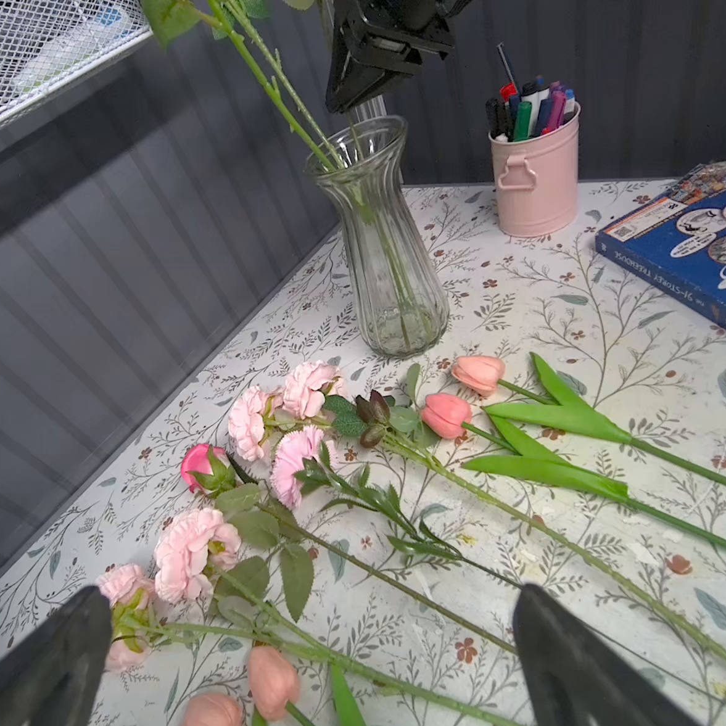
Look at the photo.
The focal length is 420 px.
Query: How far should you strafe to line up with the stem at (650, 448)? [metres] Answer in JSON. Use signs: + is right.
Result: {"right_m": 0.256}
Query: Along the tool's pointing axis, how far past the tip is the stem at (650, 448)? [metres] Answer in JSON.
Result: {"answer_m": 0.189}
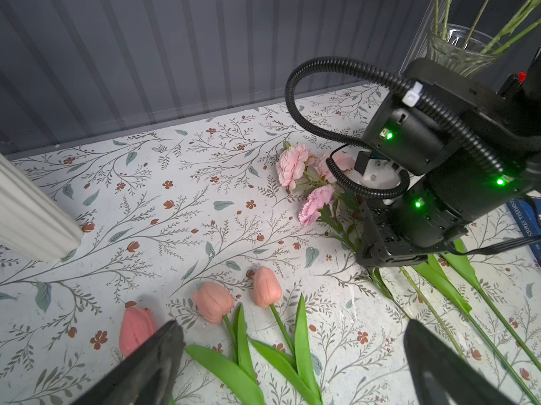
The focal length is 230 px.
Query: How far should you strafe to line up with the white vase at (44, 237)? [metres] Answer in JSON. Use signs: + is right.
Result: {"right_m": -0.285}
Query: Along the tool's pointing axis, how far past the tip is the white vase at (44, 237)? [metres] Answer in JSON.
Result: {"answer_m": 0.155}
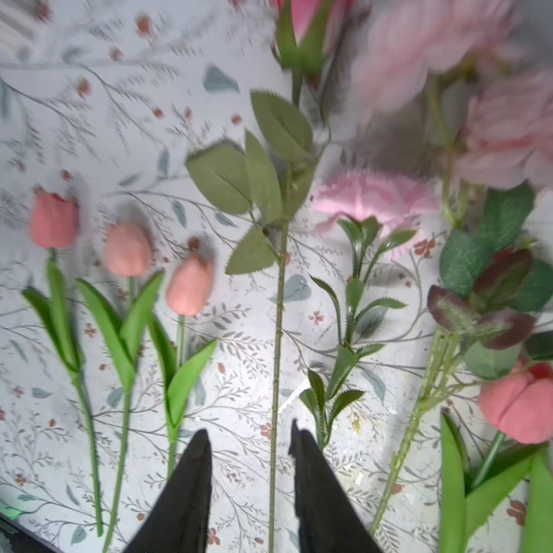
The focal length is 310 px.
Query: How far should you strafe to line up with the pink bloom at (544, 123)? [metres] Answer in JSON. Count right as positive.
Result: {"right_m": 0.128}
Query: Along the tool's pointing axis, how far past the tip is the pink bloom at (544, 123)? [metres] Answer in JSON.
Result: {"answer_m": 0.089}
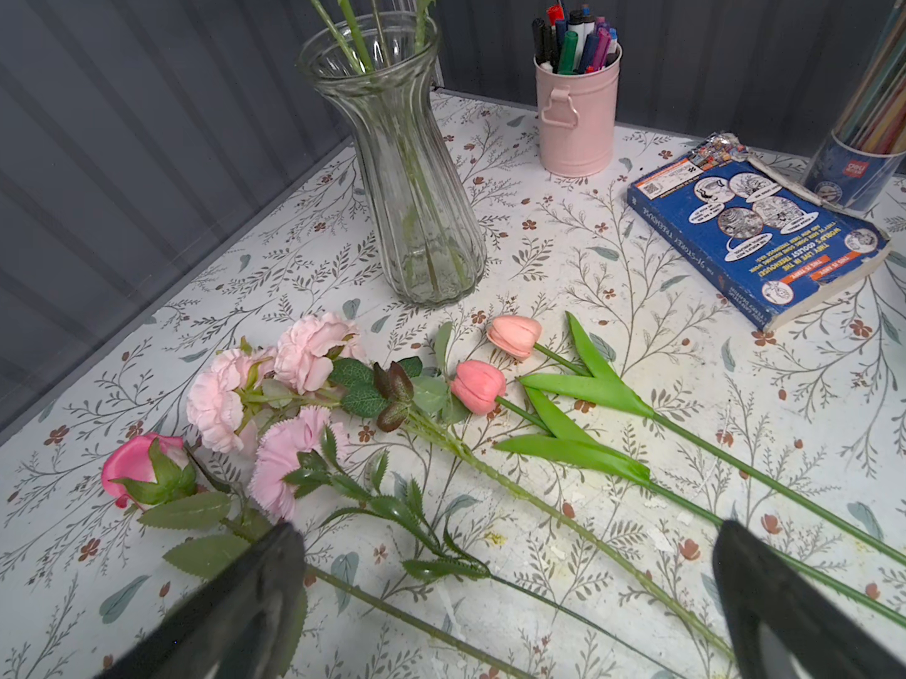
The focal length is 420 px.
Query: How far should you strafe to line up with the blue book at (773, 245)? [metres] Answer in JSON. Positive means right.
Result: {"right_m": 0.243}
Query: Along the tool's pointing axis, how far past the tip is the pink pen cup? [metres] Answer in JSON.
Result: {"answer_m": 0.417}
